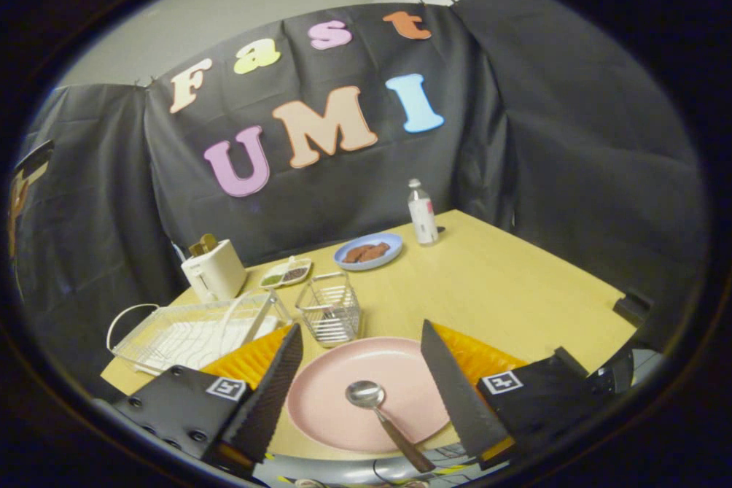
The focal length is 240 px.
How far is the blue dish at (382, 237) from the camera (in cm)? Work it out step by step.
Real size ≈ 19.5 cm
Edges: (335, 261), (402, 242)
Size in pixels = √((402 − 335)² + (261 − 242)²) = 70 px
Distance from the camera = focal length × real size / size in pixels = 240 × 19.5 / 70 = 66.9 cm
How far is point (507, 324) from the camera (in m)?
0.291
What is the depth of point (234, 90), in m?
0.769
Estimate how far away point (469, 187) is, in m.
0.862
